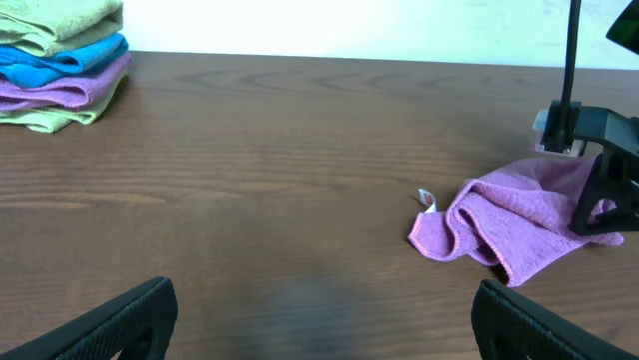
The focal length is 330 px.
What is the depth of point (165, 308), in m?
0.09
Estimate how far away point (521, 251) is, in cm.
29.7
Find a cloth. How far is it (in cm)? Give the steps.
Position in the image: (502, 225)
Edge pixels: (490, 173), (531, 275)
Apparent size = sqrt((531 - 490)**2 + (275 - 173)**2) = 110 px
Real size ~ 10.9 cm
Distance = focal length * real size / apparent size = 330 * 10.9 / 110 = 32.7 cm
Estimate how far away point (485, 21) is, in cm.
63.6
